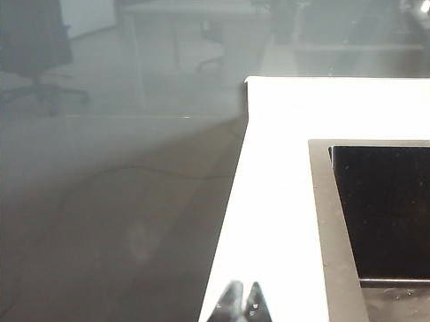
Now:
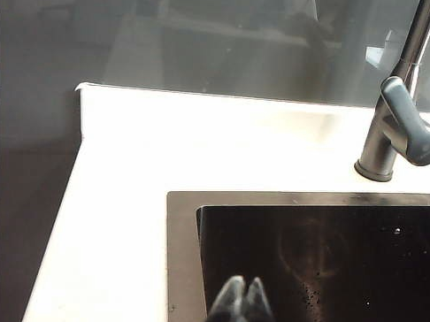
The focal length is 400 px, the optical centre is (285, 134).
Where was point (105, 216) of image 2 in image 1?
[270, 150]
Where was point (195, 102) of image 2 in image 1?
[325, 84]
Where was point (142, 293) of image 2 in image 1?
[296, 182]
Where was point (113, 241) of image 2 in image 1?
[276, 161]
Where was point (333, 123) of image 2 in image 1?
out of view
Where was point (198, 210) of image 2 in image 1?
[329, 148]
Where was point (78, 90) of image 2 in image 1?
[245, 83]
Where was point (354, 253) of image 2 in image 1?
out of view
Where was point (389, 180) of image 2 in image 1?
out of view
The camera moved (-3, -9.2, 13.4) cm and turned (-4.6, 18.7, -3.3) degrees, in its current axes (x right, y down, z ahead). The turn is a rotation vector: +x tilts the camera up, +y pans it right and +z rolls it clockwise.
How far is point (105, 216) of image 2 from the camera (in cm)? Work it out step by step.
In image 1: (270, 150)
Lens distortion: small
Corrected for the turn = (270, 150) rotated by (4.6, -18.7, 3.3) degrees = (133, 113)
Parallax in y = 113 - 216 = -103 px
Pixels from centre = 113 - 134 = -21 px
Depth = (focal length * move down - pixels from centre * move ahead) / parallax = (400 * (-9.2) - (-21) * 13.4) / (-103) = (-3680 - (-281.4)) / (-103) = -3398.6 / (-103) = 33.0 cm
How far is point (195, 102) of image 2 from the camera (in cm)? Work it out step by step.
In image 1: (325, 84)
Lens distortion: small
Corrected for the turn = (325, 84) rotated by (4.6, -18.7, 3.3) degrees = (196, 48)
Parallax in y = 48 - 102 = -54 px
Pixels from centre = 48 - 134 = -86 px
Depth = (focal length * move down - pixels from centre * move ahead) / parallax = (400 * (-9.2) - (-86) * 13.4) / (-54) = (-3680 - (-1152.4)) / (-54) = -2527.6 / (-54) = 46.8 cm
